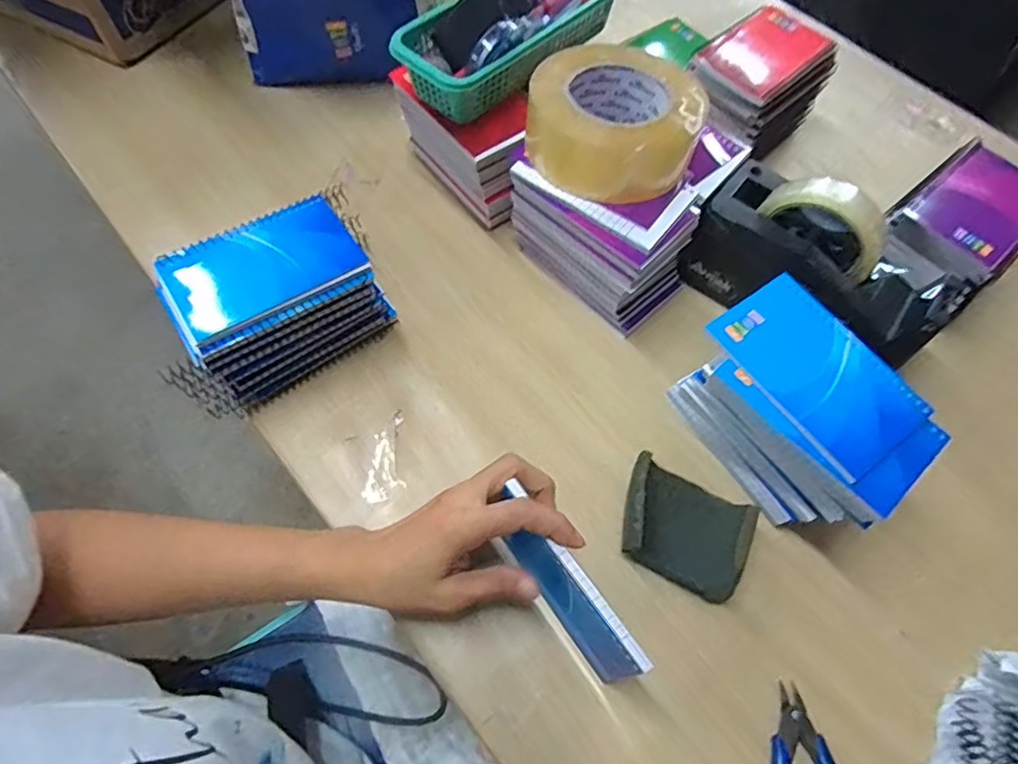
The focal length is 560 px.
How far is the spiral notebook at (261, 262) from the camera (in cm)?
40.4
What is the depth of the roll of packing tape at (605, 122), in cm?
43.7
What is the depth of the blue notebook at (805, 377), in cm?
36.5
